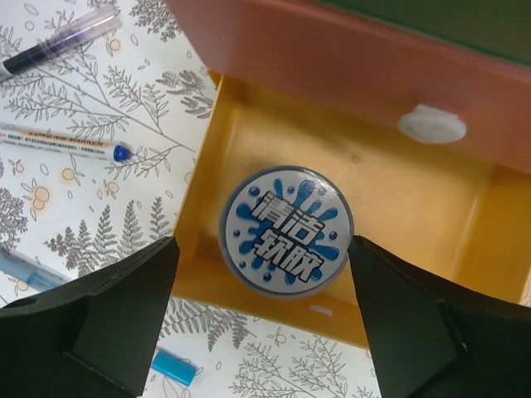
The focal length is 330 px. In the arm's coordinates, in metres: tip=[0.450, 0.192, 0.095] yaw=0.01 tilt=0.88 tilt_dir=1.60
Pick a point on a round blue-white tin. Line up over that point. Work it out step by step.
Round blue-white tin: at (286, 224)
Spot straight below the gripper: (262, 244)
Gap right in the image ≈ 0.011 m
Gap up in the image ≈ 0.009 m
Image right, in the arm's axes = (cos(yaw), sin(yaw)) = (cos(0.01), sin(0.01)) = (1.000, 0.010)
Image up, in the arm's axes = (-sin(yaw), cos(yaw)) = (-0.010, 1.000)
Move = gap right · image right + gap up · image up = 0.011 · (1.000, 0.010) + 0.009 · (-0.010, 1.000) = (0.011, 0.009) m
New position = tip + move = (0.450, 0.192) + (0.011, 0.009) = (0.461, 0.201) m
Distance to move = √(0.011² + 0.009²) = 0.014 m
Lined up to begin with (within 0.02 m)? 0.014 < 0.02, so yes
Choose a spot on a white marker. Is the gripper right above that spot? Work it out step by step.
White marker: at (108, 151)
Spot straight below the gripper: (262, 244)
Gap right in the image ≈ -0.105 m
Gap up in the image ≈ 0.053 m
Image right, in the arm's axes = (cos(yaw), sin(yaw)) = (cos(0.01), sin(0.01)) = (1.000, 0.010)
Image up, in the arm's axes = (-sin(yaw), cos(yaw)) = (-0.010, 1.000)
Move = gap right · image right + gap up · image up = -0.105 · (1.000, 0.010) + 0.053 · (-0.010, 1.000) = (-0.106, 0.052) m
New position = tip + move = (0.450, 0.192) + (-0.106, 0.052) = (0.344, 0.244) m
Distance to move = √((-0.106)² + 0.052²) = 0.118 m
Lined up (within 0.02 m)? 0.118 ≥ 0.02, so no
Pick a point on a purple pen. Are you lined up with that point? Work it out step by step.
Purple pen: at (84, 29)
Spot straight below the gripper: (262, 244)
Gap right in the image ≈ -0.127 m
Gap up in the image ≈ 0.139 m
Image right, in the arm's axes = (cos(yaw), sin(yaw)) = (cos(0.01), sin(0.01)) = (1.000, 0.010)
Image up, in the arm's axes = (-sin(yaw), cos(yaw)) = (-0.010, 1.000)
Move = gap right · image right + gap up · image up = -0.127 · (1.000, 0.010) + 0.139 · (-0.010, 1.000) = (-0.128, 0.138) m
New position = tip + move = (0.450, 0.192) + (-0.128, 0.138) = (0.322, 0.330) m
Distance to move = √((-0.128)² + 0.138²) = 0.188 m
Lined up (within 0.02 m)? 0.188 ≥ 0.02, so no
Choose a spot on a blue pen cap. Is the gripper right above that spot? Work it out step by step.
Blue pen cap: at (167, 364)
Spot straight below the gripper: (262, 244)
Gap right in the image ≈ -0.069 m
Gap up in the image ≈ -0.093 m
Image right, in the arm's axes = (cos(yaw), sin(yaw)) = (cos(0.01), sin(0.01)) = (1.000, 0.010)
Image up, in the arm's axes = (-sin(yaw), cos(yaw)) = (-0.010, 1.000)
Move = gap right · image right + gap up · image up = -0.069 · (1.000, 0.010) + (-0.093) · (-0.010, 1.000) = (-0.068, -0.094) m
New position = tip + move = (0.450, 0.192) + (-0.068, -0.094) = (0.382, 0.098) m
Distance to move = √((-0.068)² + (-0.094)²) = 0.116 m
Lined up (within 0.02 m)? 0.116 ≥ 0.02, so no
